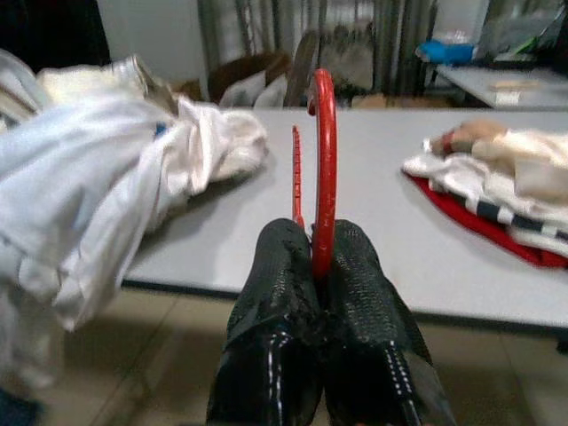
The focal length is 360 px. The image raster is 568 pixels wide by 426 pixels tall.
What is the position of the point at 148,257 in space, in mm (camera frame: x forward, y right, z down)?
(385, -146, 51)

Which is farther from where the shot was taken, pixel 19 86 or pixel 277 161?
pixel 277 161

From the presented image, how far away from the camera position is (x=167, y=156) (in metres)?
0.351

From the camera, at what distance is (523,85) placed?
3.601ft

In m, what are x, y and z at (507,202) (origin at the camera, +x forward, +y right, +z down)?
(0.390, 0.245, -0.009)

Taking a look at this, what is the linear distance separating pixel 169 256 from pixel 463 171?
15.01 inches

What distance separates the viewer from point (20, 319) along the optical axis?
0.271 m

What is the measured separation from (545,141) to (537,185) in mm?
120

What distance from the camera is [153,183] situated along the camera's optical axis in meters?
0.319

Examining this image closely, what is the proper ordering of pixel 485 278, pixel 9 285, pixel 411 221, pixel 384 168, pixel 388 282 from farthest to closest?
pixel 384 168, pixel 411 221, pixel 485 278, pixel 9 285, pixel 388 282

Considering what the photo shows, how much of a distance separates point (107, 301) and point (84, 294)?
0.106 feet

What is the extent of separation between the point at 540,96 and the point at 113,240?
1.184m

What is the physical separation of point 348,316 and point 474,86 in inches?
53.77

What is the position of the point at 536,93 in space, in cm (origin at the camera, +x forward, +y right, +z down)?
(105.1, 74.8, -34.8)

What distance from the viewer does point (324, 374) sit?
0.200ft

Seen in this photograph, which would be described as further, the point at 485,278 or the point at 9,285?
the point at 485,278

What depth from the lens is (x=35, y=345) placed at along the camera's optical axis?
280 mm

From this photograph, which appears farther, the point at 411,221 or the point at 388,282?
the point at 411,221

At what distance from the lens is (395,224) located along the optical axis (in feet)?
1.389

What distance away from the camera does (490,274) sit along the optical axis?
34.1 cm

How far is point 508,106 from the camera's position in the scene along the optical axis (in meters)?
0.928

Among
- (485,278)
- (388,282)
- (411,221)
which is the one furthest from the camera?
(411,221)

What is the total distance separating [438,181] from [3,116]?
493 millimetres
